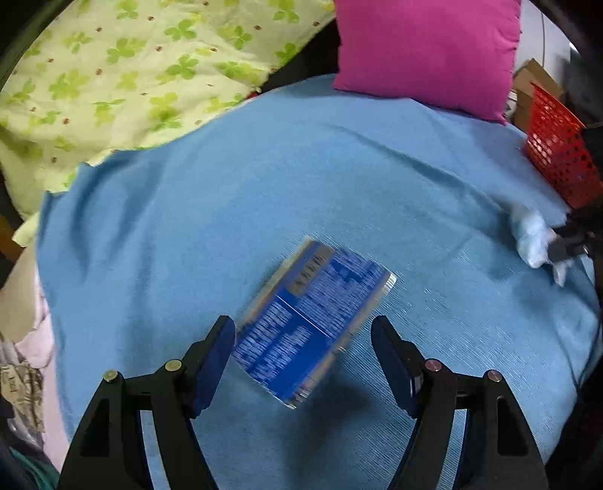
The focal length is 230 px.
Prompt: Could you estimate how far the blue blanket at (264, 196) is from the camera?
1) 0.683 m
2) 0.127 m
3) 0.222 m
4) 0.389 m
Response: 3)

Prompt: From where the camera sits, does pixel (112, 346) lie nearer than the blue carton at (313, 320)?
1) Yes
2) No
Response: 2)

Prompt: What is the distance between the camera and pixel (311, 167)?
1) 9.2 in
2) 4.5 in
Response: 1)

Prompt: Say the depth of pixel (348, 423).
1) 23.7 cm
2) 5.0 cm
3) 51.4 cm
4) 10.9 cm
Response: 4)

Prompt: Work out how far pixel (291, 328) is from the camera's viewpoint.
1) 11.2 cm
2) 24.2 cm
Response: 1)

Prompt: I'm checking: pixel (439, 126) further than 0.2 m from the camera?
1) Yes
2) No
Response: 1)

